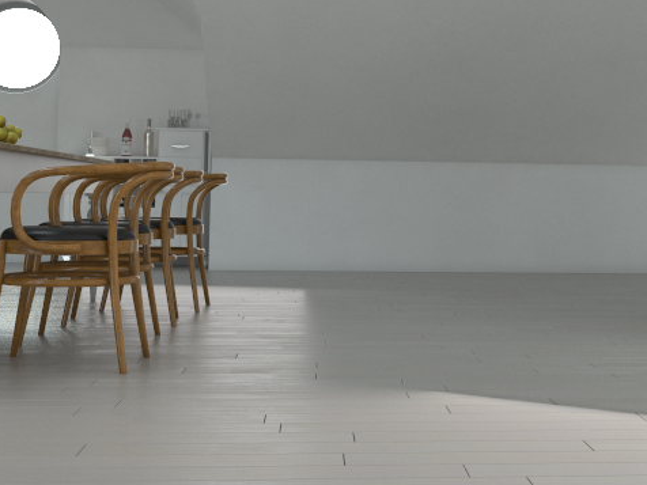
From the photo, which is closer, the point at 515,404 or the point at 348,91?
the point at 515,404

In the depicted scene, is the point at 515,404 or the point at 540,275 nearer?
the point at 515,404

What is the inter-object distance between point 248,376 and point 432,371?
0.65 metres

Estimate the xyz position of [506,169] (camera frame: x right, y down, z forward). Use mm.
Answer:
(1522, -605, 9960)

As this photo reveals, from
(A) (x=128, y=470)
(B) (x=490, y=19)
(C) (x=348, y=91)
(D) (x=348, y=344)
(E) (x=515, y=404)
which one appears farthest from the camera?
(C) (x=348, y=91)

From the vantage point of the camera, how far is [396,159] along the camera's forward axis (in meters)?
9.94

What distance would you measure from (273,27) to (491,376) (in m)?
5.00

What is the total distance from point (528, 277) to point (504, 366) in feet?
16.3

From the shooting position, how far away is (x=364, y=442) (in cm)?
311

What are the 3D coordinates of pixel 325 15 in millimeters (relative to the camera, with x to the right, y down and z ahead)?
(10, -1621, 8559)

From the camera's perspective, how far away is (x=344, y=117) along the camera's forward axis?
949 centimetres

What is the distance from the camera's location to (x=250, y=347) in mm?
5009

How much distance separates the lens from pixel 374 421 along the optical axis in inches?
133

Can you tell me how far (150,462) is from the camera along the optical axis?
289cm

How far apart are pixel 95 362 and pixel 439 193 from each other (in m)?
5.75

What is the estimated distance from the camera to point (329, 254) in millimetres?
9976

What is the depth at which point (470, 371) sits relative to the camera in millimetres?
4327

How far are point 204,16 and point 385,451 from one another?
607 centimetres

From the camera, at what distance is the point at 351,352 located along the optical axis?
4.85 m

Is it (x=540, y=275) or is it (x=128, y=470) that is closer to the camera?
(x=128, y=470)

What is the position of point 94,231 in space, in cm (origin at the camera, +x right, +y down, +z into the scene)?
(-79, -4, 430)

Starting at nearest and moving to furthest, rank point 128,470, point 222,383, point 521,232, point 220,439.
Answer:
point 128,470
point 220,439
point 222,383
point 521,232

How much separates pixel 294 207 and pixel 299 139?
1.93 feet
